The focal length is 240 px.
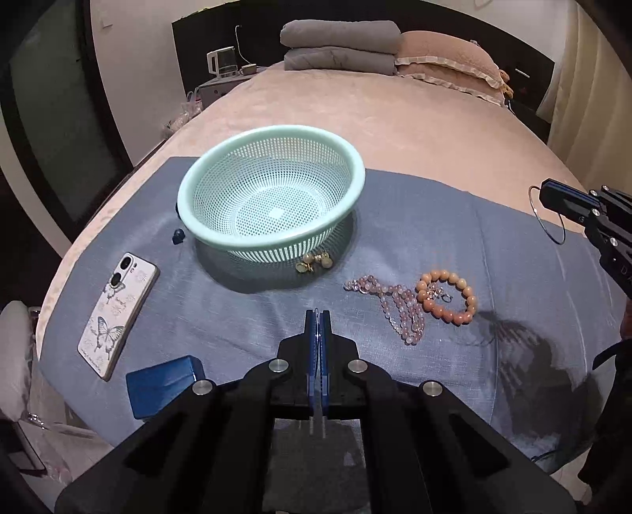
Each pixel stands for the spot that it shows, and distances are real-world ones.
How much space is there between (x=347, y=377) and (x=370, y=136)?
0.479m

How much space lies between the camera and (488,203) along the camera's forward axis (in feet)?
1.077

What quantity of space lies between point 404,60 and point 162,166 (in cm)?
129.3

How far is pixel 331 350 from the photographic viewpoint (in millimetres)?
88

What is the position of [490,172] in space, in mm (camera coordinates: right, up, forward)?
(371, 181, 394)

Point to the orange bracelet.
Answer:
[448,295]

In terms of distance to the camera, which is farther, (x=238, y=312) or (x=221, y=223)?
(x=221, y=223)

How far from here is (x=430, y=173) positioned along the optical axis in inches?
14.46

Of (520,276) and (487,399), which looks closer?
(487,399)

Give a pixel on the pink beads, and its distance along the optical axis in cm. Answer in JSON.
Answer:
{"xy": [395, 305], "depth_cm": 23.1}

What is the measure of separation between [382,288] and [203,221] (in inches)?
8.41

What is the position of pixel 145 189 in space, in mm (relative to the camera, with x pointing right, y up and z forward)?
(-327, 132, 371)

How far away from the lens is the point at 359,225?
0.296m

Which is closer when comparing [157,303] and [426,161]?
[157,303]

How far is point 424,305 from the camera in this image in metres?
0.228

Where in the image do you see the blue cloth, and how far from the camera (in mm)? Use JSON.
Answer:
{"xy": [454, 222], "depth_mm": 298}

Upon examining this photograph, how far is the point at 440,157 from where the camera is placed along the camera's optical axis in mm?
406

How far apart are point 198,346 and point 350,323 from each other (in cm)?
15.1

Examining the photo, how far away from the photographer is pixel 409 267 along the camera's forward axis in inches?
10.17

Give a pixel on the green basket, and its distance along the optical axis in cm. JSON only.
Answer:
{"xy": [273, 138], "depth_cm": 30.8}

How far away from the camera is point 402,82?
0.858m
